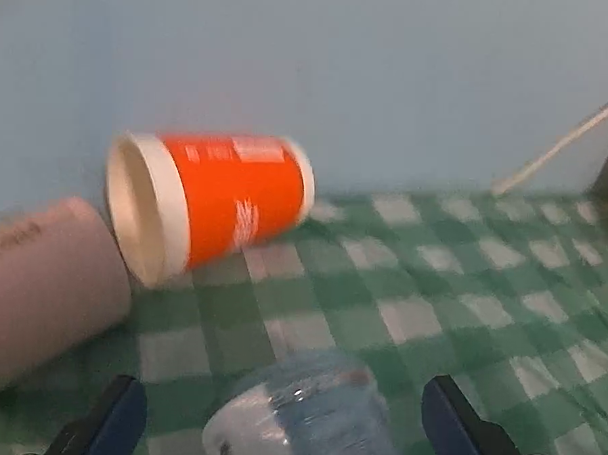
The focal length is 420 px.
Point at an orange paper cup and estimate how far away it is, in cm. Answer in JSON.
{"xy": [189, 199], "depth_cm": 20.1}
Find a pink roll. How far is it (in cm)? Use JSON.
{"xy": [27, 288], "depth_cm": 15.6}
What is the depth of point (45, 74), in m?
0.21
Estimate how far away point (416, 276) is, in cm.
27.7
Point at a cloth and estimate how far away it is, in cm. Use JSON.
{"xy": [512, 294], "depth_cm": 27.4}
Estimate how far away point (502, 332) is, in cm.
24.8
